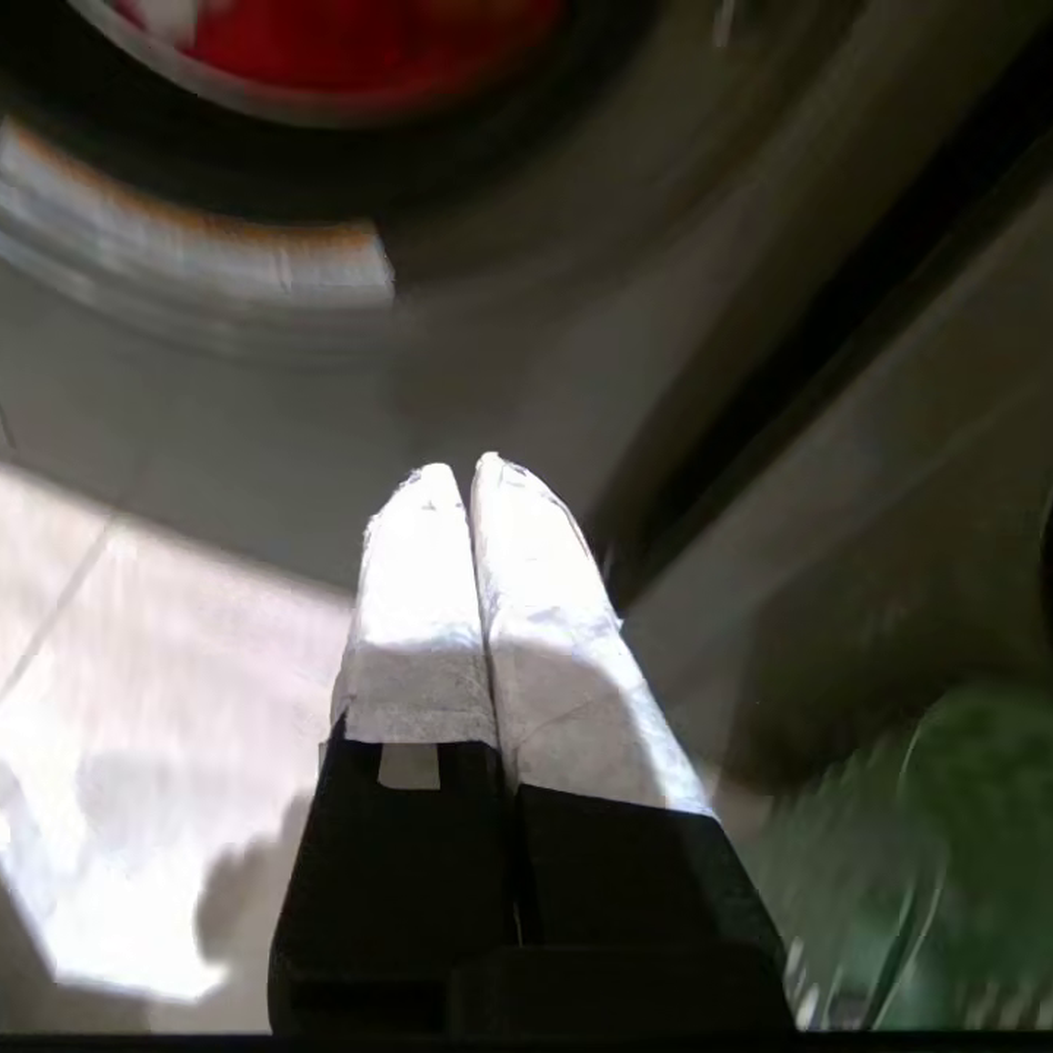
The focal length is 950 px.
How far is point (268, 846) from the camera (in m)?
0.716
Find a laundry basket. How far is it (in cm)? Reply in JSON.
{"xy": [1011, 887], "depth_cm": 67.1}
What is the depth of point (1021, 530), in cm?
46.0
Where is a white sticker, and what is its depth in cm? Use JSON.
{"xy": [263, 261], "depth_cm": 54.1}
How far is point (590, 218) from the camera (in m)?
0.455
